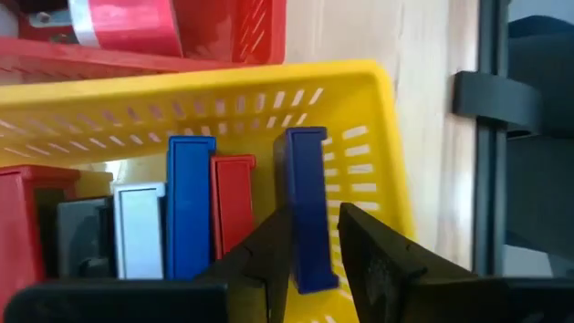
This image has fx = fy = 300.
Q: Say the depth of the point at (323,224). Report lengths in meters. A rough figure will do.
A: About 0.11 m from the camera.
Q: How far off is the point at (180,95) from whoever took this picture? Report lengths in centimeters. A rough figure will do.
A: I'd say 9 cm.
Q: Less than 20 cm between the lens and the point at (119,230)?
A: Yes
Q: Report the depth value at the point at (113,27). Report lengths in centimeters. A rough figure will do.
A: The camera is 11 cm from the point at (113,27).
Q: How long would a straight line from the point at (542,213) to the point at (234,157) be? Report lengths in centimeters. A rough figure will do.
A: 64 cm
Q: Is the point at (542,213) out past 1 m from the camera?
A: No
